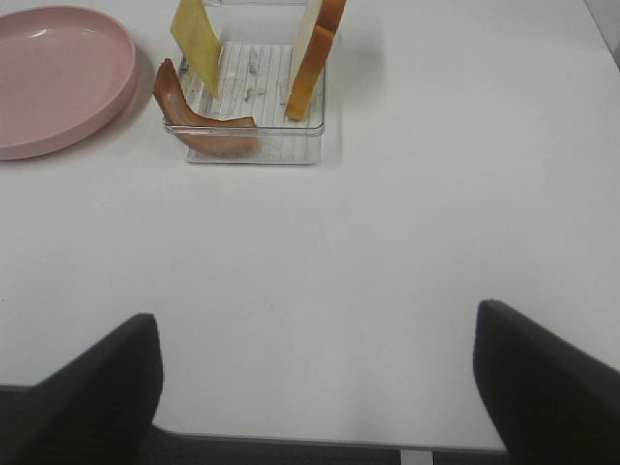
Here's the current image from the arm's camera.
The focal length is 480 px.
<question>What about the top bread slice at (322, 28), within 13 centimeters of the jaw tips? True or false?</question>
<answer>False</answer>
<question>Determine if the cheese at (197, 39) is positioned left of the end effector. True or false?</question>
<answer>True</answer>
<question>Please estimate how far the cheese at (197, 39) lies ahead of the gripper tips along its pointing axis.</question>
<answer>392 millimeters</answer>
